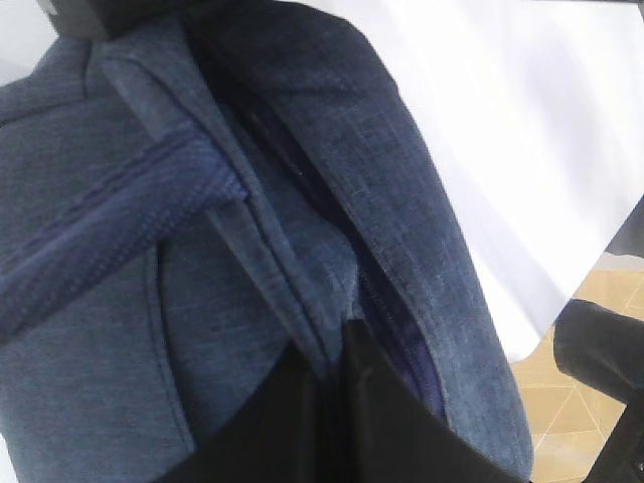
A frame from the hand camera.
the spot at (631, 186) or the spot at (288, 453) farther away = spot at (631, 186)
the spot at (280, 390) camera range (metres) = 0.085
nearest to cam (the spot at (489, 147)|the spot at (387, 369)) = spot at (387, 369)
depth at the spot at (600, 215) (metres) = 0.518
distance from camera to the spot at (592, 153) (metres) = 0.514
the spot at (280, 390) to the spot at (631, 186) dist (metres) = 0.579
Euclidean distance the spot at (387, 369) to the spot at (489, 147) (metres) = 0.388
